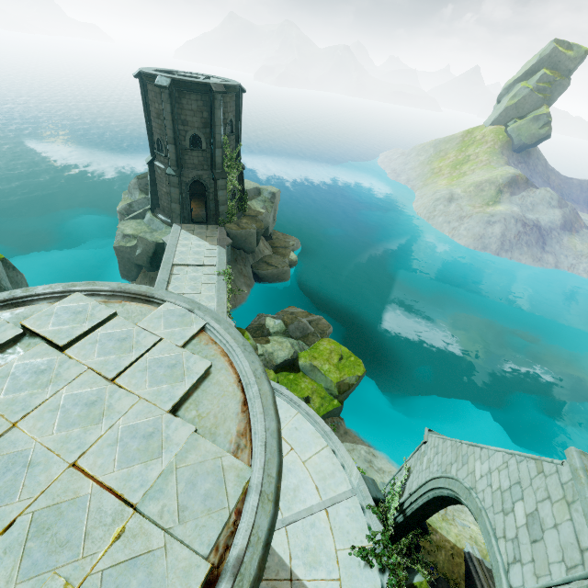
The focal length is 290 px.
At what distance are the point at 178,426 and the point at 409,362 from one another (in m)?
30.1

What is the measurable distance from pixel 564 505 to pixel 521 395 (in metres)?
28.2

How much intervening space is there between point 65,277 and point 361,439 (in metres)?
29.9

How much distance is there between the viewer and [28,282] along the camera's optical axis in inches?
1011

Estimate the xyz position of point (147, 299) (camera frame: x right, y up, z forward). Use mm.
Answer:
(-2644, -91, 5305)

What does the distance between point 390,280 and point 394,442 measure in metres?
25.8

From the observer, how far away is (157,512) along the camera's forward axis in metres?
2.89

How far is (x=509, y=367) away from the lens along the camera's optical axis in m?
31.0

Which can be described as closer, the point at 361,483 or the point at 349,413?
the point at 361,483

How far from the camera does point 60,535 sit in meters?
2.66

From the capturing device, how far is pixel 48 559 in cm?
252

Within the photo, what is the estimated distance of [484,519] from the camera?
5668 millimetres

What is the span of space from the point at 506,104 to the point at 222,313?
69077 millimetres

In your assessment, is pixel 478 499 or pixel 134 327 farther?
pixel 478 499

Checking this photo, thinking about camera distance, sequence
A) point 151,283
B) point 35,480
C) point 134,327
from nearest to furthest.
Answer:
point 35,480, point 134,327, point 151,283

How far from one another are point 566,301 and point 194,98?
45545 millimetres

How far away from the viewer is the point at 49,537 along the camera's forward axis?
2.64 m

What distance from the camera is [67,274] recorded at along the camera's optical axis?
28.5 metres

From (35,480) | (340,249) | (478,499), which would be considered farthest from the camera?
(340,249)

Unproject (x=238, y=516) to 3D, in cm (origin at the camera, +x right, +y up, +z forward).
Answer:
(-57, -229, 302)

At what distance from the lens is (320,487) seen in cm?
1045

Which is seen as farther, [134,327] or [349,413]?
[349,413]

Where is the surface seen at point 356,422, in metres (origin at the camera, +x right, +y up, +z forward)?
(3.99, -8.12, 18.62)
